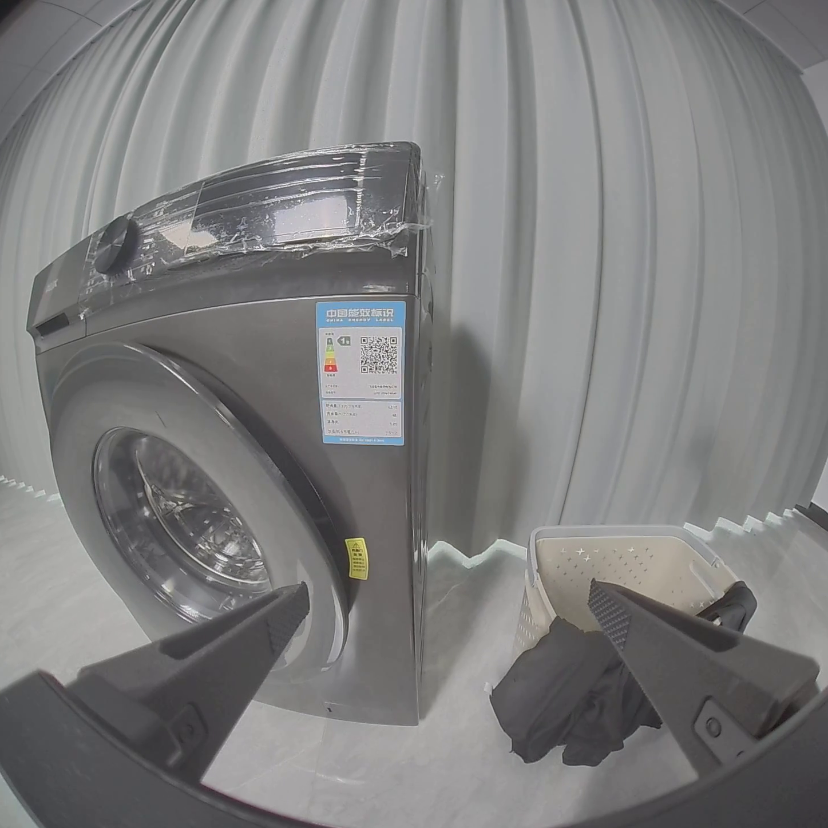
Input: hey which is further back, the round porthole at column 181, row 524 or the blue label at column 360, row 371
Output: the round porthole
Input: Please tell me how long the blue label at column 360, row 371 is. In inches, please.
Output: 4.3 in
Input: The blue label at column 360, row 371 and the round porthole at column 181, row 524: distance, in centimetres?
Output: 45.0 cm
